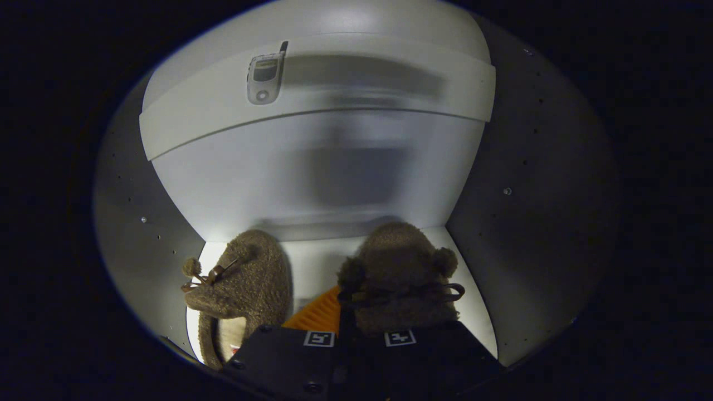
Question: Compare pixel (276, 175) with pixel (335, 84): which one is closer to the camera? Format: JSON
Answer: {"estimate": "pixel (335, 84)"}

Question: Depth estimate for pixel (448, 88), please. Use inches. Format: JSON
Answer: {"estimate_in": 3.7}

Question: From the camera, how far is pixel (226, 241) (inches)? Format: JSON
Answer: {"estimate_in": 7.5}

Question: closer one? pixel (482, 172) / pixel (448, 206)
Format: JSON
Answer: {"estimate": "pixel (482, 172)"}

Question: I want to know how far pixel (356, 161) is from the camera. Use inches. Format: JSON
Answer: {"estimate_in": 5.3}

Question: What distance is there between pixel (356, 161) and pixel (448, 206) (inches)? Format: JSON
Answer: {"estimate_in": 4.8}

